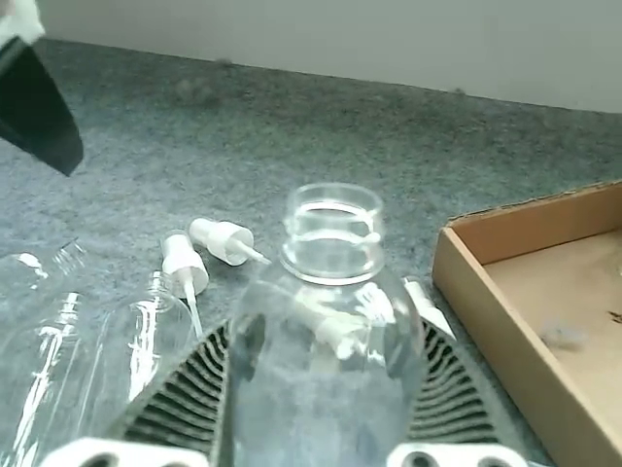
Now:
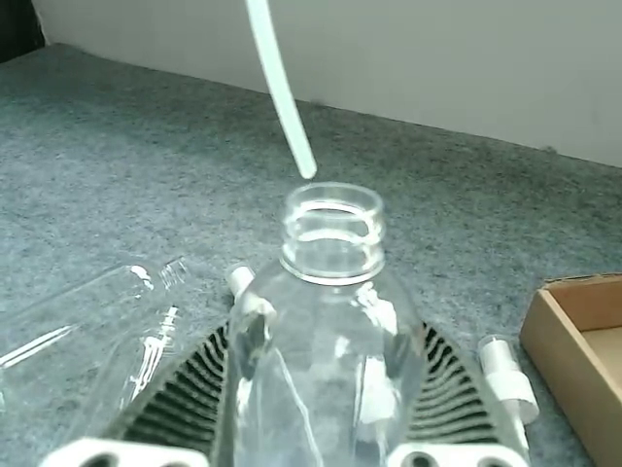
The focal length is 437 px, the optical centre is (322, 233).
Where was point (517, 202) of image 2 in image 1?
[428, 146]
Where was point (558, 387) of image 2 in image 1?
[467, 318]
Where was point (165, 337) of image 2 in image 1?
[67, 325]
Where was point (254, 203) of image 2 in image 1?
[161, 174]
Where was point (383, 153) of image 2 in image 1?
[296, 109]
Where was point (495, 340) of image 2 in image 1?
[407, 281]
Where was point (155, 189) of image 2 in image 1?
[50, 169]
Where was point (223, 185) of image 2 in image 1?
[125, 157]
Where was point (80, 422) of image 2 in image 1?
out of view
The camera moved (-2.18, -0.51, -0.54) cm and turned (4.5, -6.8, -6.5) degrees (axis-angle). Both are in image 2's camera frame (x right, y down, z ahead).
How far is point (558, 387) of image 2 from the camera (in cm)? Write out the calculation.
In image 1: (467, 318)
Lens distortion: small
Corrected for the turn = (467, 318) rotated by (-4.5, 6.8, 6.5) degrees = (517, 379)
Parallax in x = 517 - 558 = -41 px
Pixels from centre = 517 - 322 = 195 px
Depth = (focal length × move right - pixels from centre × move ahead) / parallax = (437 × (-2.18) - 195 × (-0.54)) / (-41) = (-952.66 - (-105.3)) / (-41) = -847.36 / (-41) = 20.7 cm
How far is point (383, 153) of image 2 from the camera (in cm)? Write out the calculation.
In image 1: (296, 109)
Lens distortion: small
Corrected for the turn = (296, 109) rotated by (-4.5, 6.8, 6.5) degrees = (360, 146)
Parallax in x = 360 - 383 = -23 px
Pixels from centre = 360 - 322 = 38 px
Depth = (focal length × move right - pixels from centre × move ahead) / parallax = (437 × (-2.18) - 38 × (-0.54)) / (-23) = (-952.66 - (-20.52)) / (-23) = -932.14 / (-23) = 40.5 cm
